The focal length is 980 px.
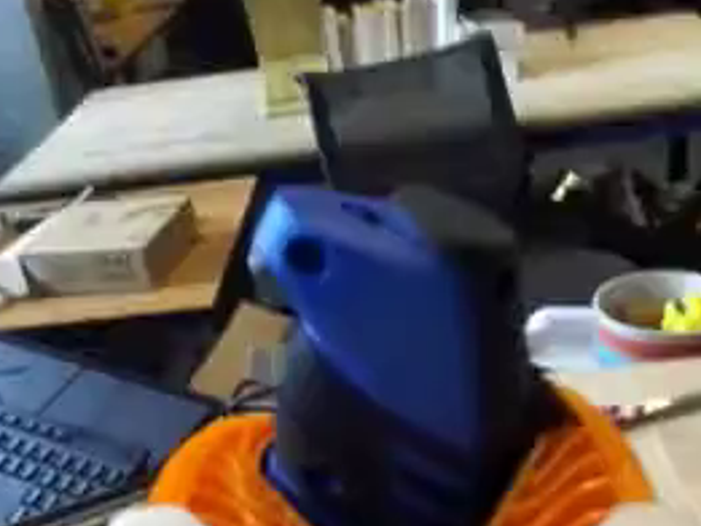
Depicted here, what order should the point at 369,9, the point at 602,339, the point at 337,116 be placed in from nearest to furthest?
1. the point at 602,339
2. the point at 337,116
3. the point at 369,9

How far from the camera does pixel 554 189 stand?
8.384 feet

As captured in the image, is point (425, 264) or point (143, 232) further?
point (143, 232)

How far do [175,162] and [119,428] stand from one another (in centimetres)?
107.8

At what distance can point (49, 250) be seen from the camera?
4.767ft

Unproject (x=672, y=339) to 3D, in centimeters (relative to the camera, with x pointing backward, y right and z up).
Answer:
(-90.2, 30.1, -7.2)

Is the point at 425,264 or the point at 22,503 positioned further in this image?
the point at 22,503

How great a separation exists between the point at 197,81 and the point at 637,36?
1127 millimetres

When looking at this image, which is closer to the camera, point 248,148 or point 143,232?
point 143,232

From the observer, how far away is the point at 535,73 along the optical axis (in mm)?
2349

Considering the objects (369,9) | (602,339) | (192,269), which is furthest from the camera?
(369,9)

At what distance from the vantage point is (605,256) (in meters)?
2.461

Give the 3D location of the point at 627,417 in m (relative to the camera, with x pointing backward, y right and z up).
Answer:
(-0.792, 0.228, -0.127)

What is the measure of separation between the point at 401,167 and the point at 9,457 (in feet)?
3.547

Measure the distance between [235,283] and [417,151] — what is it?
1.718ft

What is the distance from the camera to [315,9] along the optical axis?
2.183 meters

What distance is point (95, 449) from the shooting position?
33.06 inches

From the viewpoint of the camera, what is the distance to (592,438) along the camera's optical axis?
0.149 m

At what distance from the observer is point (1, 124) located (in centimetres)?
293.3

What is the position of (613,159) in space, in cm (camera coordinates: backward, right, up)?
(-288.0, 77.3, 30.2)

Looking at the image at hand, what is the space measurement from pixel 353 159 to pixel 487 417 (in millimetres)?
1662

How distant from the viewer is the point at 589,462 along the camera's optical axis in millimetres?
143

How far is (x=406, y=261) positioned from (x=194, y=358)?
1.207 m
